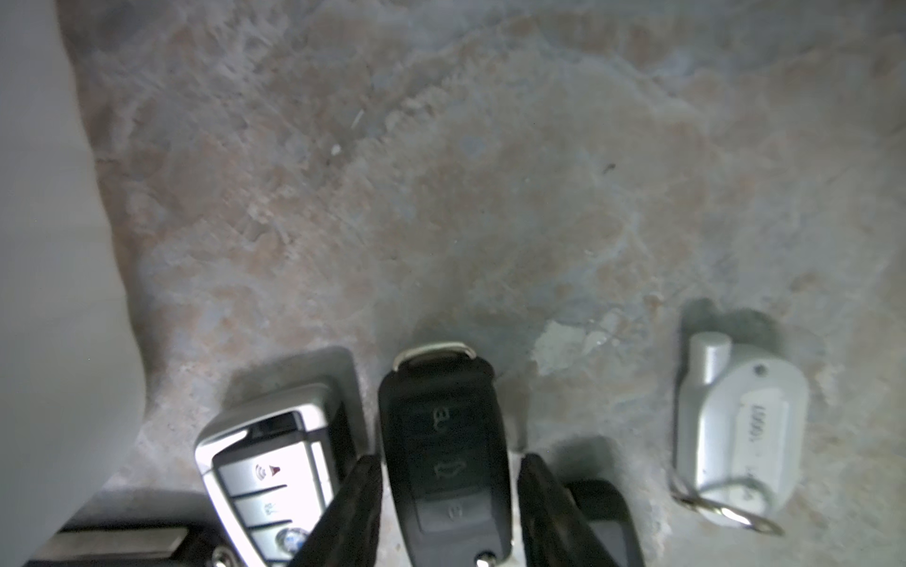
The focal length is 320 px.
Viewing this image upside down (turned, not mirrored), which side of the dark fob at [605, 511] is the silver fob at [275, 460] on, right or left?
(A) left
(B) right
B
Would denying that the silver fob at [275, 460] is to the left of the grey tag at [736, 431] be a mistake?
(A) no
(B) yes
B
